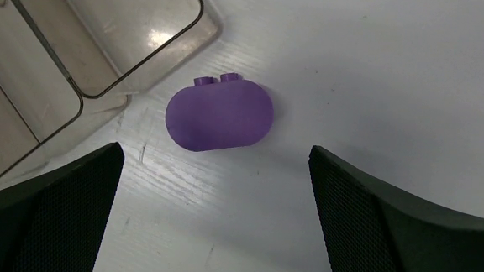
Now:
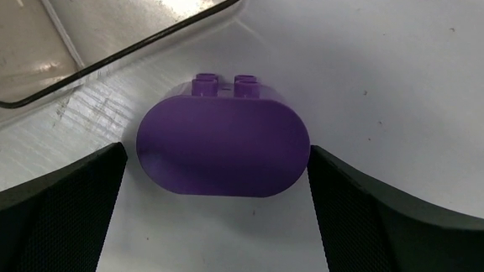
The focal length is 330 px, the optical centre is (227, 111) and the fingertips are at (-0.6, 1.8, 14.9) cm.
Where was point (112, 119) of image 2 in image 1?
[152, 121]
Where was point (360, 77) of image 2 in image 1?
[310, 61]
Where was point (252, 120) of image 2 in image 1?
[231, 94]
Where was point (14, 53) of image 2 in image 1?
[92, 76]
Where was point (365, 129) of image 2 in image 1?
[323, 96]
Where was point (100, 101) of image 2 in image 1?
[143, 109]
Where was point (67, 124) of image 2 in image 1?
[125, 129]
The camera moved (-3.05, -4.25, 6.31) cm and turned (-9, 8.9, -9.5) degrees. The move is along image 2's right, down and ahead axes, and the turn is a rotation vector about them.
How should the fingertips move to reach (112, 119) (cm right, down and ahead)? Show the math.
Match in image 1: (152, 121)
Lens distortion: small
With the camera's turn undone = (152, 121) rotated by (9, -8.9, 9.5) degrees = (98, 50)
Shift in y = 50 - 119 = -69 px
Pixels from centre = 50 - 111 = -61 px
Depth = (focal length * move down - pixels from centre * move ahead) / shift = (330 * (-4.25) - (-61) * 6.31) / (-69) = (-1402.5 - (-384.91)) / (-69) = -1017.59 / (-69) = 14.7 cm
Right of the camera = (x - centre x) * depth / focal length = (112 - 227) * 14.7 / 330 = -5.1 cm
Down from the camera = (y - centre y) * depth / focal length = (119 - 111) * 14.7 / 330 = 0.4 cm
Offset = (right, down, depth) - fingertips = (-5.1, 0.4, 14.7) - (-0.6, 1.8, 14.9) = (-4.5, -1.4, -0.2) cm
Between the fingers? maybe
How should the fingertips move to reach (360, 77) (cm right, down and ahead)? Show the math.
Match in image 1: (310, 61)
Lens distortion: small
With the camera's turn undone = (310, 61) rotated by (9, -8.9, 9.5) degrees = (270, 19)
Shift in x = 270 - 360 = -90 px
Pixels from centre = 270 - 227 = 43 px
Depth = (focal length * move right - pixels from centre * move ahead) / shift = (330 * (-3.05) - 43 * 6.31) / (-90) = (-1006.5 - 271.33) / (-90) = -1277.83 / (-90) = 14.2 cm
Right of the camera = (x - centre x) * depth / focal length = (360 - 227) * 14.2 / 330 = 5.7 cm
Down from the camera = (y - centre y) * depth / focal length = (77 - 111) * 14.2 / 330 = -1.5 cm
Offset = (right, down, depth) - fingertips = (5.7, -1.5, 14.2) - (-0.6, 1.8, 14.9) = (6.3, -3.3, -0.7) cm
Between the fingers? no
